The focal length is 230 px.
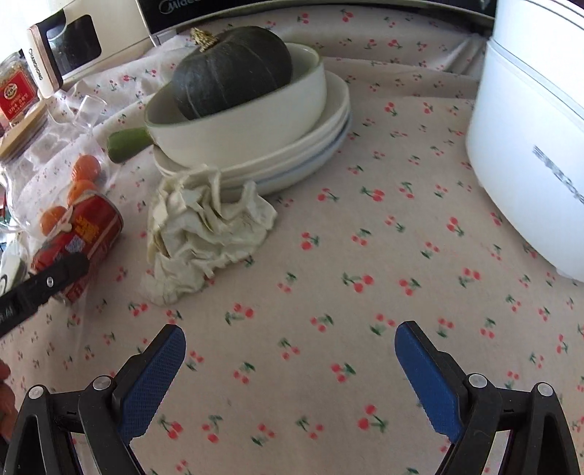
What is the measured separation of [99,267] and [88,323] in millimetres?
48

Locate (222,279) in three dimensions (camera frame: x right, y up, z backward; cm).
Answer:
(-4.3, -2.1, -15.8)

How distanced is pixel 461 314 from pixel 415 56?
0.30m

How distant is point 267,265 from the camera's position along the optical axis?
6.28 inches

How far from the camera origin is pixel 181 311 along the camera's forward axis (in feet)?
0.49

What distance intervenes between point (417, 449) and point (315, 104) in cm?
21.9

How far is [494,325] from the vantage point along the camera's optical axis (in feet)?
0.39

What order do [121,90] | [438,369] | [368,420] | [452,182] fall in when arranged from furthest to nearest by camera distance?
[121,90], [452,182], [368,420], [438,369]

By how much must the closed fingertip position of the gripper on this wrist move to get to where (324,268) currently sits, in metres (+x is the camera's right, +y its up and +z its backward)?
(0.019, 0.023, -0.024)

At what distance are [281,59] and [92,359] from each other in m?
0.26

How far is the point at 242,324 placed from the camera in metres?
0.14

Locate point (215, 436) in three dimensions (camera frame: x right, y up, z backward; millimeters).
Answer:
(-41, -103, -109)

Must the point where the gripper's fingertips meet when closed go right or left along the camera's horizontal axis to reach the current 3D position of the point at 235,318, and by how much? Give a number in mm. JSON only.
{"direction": "left", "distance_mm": 33}

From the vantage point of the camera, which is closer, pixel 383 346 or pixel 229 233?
pixel 383 346

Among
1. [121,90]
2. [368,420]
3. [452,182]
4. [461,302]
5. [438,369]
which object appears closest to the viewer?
[438,369]

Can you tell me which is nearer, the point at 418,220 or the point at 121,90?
the point at 418,220

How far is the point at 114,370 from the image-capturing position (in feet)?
0.43

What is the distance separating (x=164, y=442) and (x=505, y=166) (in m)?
0.30

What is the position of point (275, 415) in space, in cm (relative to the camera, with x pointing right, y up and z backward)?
(-0.8, -8.7, -11.4)

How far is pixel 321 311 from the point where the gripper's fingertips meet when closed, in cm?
1.9

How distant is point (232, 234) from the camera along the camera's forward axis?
0.16m

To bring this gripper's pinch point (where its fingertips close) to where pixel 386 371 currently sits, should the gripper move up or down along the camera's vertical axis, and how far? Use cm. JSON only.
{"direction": "down", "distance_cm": 2.9}

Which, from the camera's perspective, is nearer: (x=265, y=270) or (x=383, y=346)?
(x=383, y=346)

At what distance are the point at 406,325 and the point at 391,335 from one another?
0.113ft

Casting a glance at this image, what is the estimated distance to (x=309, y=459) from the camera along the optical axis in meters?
0.10

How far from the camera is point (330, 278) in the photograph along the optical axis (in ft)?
0.49

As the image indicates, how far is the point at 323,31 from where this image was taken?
0.695ft
